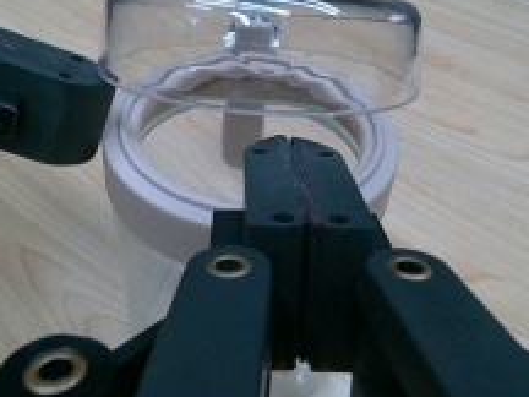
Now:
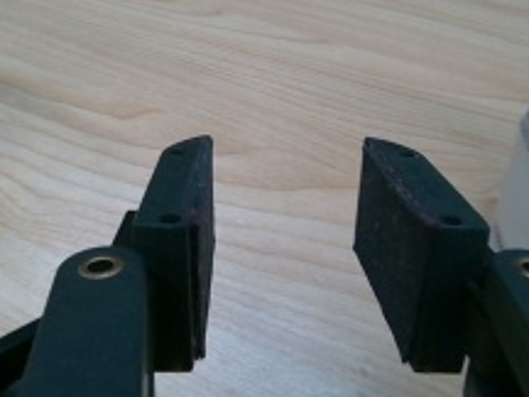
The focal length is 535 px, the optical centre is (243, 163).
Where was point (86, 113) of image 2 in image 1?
hidden
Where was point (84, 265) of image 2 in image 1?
on the gripper
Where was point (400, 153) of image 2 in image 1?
on the gripper
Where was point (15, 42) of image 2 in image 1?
hidden
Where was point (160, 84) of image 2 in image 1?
[489, 242]
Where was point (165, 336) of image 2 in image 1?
on the gripper
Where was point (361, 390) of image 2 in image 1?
out of view
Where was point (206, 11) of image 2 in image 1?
[515, 153]
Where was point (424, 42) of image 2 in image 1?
out of view
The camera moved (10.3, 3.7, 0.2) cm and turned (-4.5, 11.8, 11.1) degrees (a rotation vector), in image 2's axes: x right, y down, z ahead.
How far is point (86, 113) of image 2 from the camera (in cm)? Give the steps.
Same point in image 1: hidden, so can't triangulate
Depth by eye ≈ 23.9 cm
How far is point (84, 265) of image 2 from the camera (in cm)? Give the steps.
Same point in image 1: it moves with the camera, so can't triangulate
Depth by eye ≈ 7.0 cm
